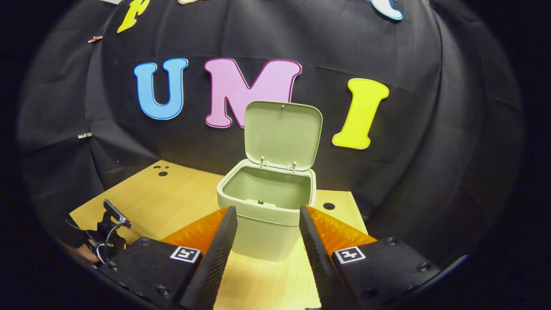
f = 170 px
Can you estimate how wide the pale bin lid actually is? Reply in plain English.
roughly 0.192 m

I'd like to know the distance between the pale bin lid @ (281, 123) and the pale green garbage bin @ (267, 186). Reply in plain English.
I get 0.232 m.

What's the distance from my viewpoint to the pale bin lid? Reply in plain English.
0.411 m, roughly.

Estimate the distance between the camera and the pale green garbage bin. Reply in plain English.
Looks like 0.508 m.

